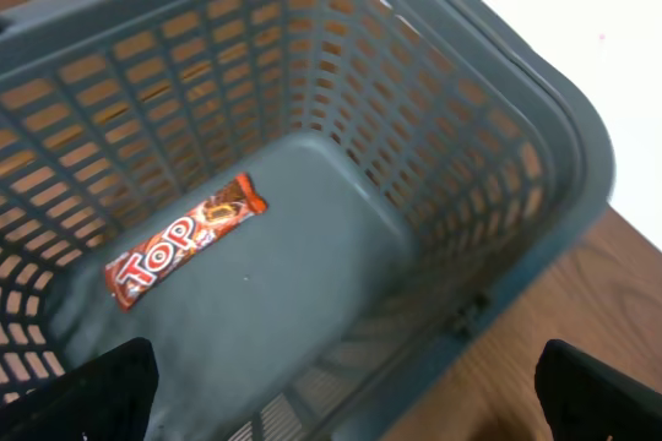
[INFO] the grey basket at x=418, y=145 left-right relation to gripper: right
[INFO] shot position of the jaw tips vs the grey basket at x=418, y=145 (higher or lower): lower
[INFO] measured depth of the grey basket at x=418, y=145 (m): 0.38
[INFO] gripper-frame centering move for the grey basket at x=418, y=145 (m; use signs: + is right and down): [0.07, 0.03]
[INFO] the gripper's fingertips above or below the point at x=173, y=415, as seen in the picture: above
